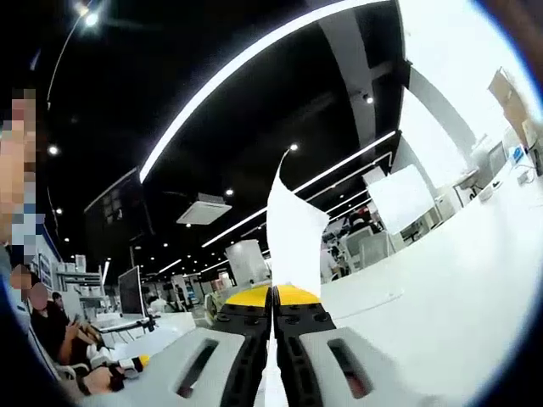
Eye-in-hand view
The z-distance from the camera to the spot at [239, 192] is 13.2 ft.
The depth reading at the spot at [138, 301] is 1.8 ft.
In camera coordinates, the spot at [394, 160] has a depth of 16.2 ft.
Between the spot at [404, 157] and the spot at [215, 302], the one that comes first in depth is the spot at [215, 302].
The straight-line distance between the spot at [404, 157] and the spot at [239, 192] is 15.4 ft.
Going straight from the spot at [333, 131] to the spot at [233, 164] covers 6.6 ft.
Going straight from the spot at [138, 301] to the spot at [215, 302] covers 7.2 ft.
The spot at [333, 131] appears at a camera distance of 10.3 ft.
